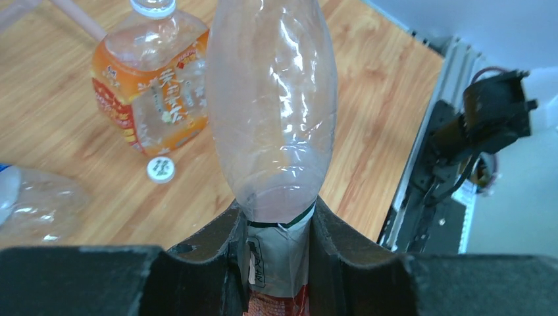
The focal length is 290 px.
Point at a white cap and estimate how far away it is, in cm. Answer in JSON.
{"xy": [161, 164], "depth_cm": 32.7}
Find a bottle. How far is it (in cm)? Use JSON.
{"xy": [43, 199], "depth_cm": 24.8}
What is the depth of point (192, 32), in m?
0.24
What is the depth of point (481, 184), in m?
0.48
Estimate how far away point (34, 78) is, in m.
0.33
